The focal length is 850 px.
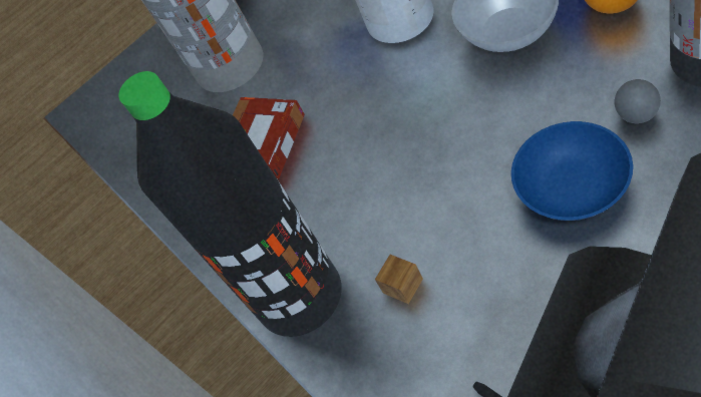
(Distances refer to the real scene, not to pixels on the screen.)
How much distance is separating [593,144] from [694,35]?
13.1 centimetres

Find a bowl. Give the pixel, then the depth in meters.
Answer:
(572, 170), 0.800 meters

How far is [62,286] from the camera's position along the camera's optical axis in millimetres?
1122

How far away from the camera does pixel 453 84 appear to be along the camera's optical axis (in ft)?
2.976

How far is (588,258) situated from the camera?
0.486 meters

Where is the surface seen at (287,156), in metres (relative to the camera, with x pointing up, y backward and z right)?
(0.045, -0.920, -0.068)

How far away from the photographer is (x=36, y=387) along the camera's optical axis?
0.592 metres

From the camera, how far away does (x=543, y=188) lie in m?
0.799

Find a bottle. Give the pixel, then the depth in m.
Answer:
[230,208], 0.632 m

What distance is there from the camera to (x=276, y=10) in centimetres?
105.9

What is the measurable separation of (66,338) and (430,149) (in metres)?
0.406

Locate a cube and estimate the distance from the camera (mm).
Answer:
[399,279], 765 mm

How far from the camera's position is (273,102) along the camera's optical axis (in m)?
0.935

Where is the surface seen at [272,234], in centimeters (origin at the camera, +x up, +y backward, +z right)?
(-2.8, -68.0, -6.2)

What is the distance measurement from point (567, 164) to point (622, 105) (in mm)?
74

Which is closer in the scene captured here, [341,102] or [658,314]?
[658,314]

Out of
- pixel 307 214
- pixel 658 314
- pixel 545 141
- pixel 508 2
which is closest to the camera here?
pixel 658 314

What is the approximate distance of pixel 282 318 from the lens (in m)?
0.767

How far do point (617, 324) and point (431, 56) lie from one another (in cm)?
58.0
